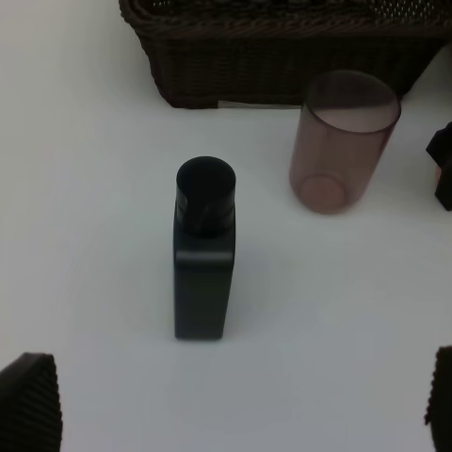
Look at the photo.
- To grasp the mauve cup, what opening width is needed? Use a full sentence.
- For the mauve cup, the width is 62 millimeters.
- Do you know how wide the dark pump bottle is? Use a full sentence.
- The dark pump bottle has a width of 32 millimeters.
- what depth is the dark brown basket at
Use a full sentence.
- Measured from the camera, the dark brown basket is 467 millimeters away.
